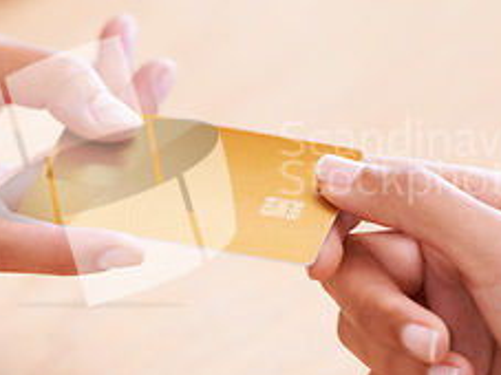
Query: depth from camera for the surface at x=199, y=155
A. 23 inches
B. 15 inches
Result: B.
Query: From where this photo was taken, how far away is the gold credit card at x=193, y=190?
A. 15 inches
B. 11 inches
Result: A.
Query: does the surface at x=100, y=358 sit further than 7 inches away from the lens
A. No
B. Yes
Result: B.
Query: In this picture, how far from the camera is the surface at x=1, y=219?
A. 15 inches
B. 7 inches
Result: A.
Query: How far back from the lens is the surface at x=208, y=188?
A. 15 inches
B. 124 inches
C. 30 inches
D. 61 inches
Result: A.
